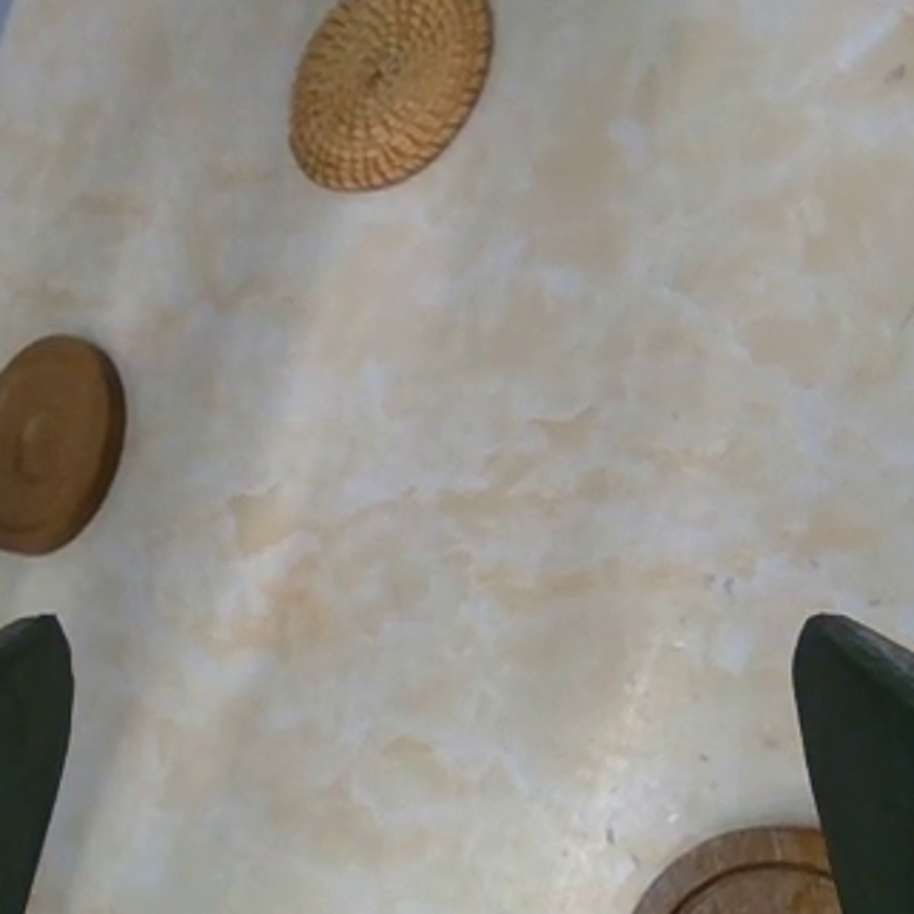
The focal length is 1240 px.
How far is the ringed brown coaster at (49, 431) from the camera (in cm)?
60.0
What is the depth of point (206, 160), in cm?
59.0
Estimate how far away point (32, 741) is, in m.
0.133
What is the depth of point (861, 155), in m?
0.397
